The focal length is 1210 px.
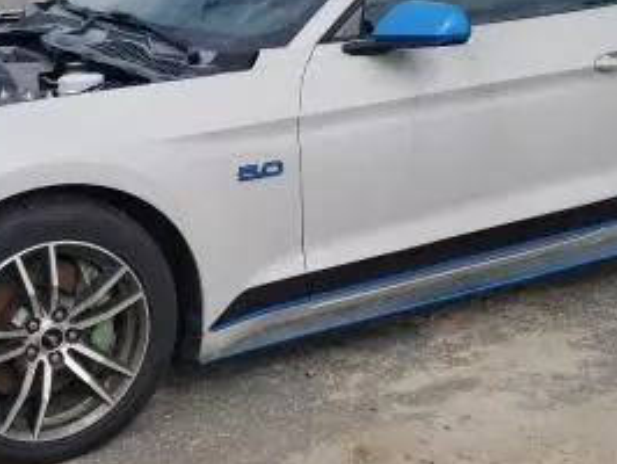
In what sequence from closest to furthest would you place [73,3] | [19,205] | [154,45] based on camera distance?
1. [19,205]
2. [154,45]
3. [73,3]

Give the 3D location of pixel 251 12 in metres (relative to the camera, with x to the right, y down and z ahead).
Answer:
(-0.18, -0.68, 3.72)

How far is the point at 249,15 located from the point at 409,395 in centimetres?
126

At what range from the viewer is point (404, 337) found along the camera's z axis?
4.17 m

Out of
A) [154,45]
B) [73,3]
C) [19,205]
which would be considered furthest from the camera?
[73,3]

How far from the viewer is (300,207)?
11.5 feet

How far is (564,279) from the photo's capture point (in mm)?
4756

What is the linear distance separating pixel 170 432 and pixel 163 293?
44 cm

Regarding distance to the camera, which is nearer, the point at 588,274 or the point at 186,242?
the point at 186,242

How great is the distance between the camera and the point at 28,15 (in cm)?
445

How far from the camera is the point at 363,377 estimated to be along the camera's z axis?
3858 mm

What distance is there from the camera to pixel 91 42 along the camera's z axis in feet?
12.4

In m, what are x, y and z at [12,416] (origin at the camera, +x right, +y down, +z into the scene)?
(-0.78, 0.49, 3.16)

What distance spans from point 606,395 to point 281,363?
101 cm

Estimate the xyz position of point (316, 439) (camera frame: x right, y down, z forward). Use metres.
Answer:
(0.02, 0.59, 3.45)

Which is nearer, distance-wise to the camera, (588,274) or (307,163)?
(307,163)

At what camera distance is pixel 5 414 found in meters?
3.17

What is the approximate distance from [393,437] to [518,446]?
13.6 inches

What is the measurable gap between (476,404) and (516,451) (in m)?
0.29

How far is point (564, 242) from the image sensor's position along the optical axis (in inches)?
164

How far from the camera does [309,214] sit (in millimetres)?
3530

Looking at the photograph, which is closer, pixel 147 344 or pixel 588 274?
pixel 147 344

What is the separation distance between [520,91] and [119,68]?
1290mm
